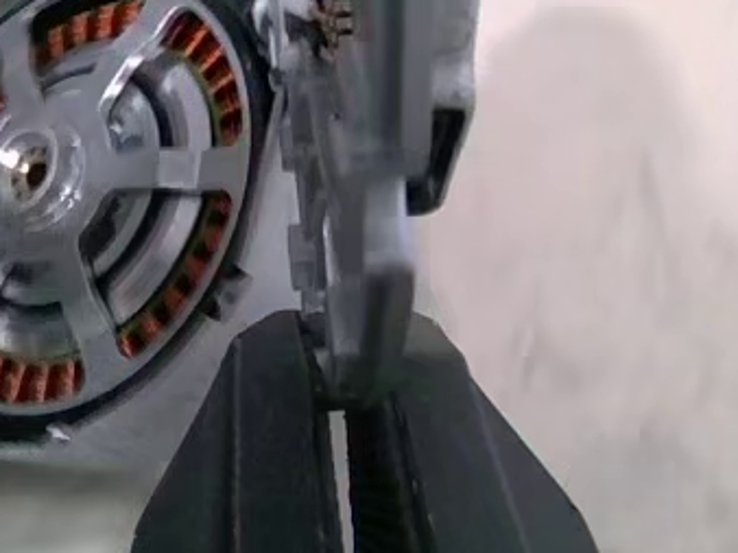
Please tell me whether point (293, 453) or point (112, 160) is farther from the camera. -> Point (112, 160)
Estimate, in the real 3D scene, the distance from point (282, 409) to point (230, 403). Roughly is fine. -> 5mm
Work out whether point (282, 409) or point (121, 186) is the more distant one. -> Point (121, 186)
